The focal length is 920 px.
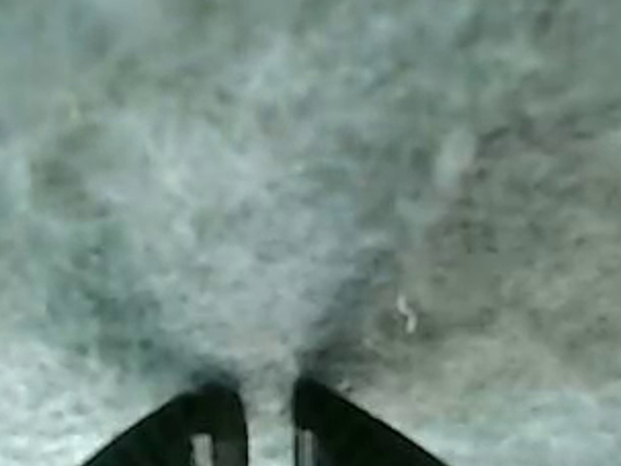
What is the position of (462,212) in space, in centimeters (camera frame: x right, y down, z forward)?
(1.8, -0.2, 10.8)

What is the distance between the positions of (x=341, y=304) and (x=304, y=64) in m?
0.043

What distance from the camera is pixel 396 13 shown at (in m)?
0.083

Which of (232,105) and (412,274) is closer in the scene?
(232,105)

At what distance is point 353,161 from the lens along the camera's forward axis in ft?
0.323

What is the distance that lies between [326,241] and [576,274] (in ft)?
0.117

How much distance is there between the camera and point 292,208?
10.4 cm

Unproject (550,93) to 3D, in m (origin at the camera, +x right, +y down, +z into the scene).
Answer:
(0.024, -0.014, 0.094)

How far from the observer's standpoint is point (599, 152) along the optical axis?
10.2cm

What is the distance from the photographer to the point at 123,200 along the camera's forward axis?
0.099 meters

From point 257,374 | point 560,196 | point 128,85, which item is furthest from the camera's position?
point 257,374

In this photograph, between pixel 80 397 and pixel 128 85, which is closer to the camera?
pixel 128 85

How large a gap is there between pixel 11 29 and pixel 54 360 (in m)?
0.056

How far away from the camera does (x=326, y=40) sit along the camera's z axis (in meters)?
0.085

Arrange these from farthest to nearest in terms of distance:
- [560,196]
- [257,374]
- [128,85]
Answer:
[257,374] > [560,196] > [128,85]

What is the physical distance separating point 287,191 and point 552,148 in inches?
1.15

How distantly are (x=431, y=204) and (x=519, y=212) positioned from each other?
1.1 centimetres

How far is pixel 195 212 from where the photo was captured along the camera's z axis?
0.102 m

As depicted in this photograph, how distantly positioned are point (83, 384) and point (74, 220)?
3.7 centimetres

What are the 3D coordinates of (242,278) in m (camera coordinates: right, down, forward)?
(-0.008, 0.006, 0.114)

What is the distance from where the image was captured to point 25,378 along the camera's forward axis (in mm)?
126

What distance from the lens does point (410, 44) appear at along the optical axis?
0.086 metres

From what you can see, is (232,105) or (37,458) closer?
(232,105)
